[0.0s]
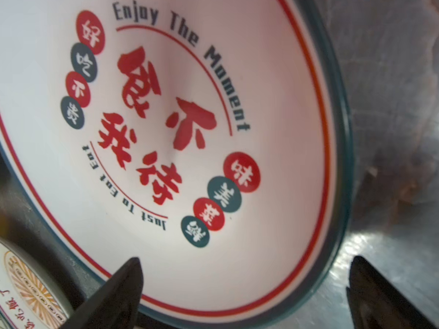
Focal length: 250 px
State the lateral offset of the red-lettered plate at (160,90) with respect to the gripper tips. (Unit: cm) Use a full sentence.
To be in line with the red-lettered plate at (160,90), the fingertips should slide 3.6 centimetres to the left.

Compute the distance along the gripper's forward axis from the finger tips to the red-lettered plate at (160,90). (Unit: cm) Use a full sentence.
The along-axis distance from the fingertips to the red-lettered plate at (160,90) works out to 4.8 centimetres.

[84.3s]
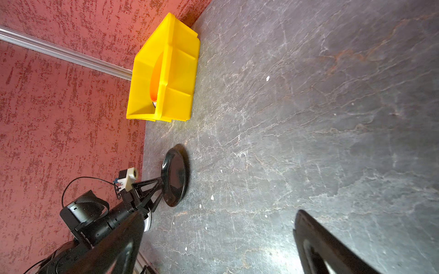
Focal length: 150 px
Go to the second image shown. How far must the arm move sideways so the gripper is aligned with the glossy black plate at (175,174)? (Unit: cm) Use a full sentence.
With respect to the gripper tips, the lateral displacement of the glossy black plate at (175,174) is 11.5 centimetres to the left.

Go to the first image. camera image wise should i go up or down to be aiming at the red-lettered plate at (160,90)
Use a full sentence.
To line up on the red-lettered plate at (160,90), the camera view shows the gripper should go up.

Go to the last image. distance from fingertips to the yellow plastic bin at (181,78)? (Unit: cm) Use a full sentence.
Distance from the claw tips to the yellow plastic bin at (181,78) is estimated at 36.2 centimetres.

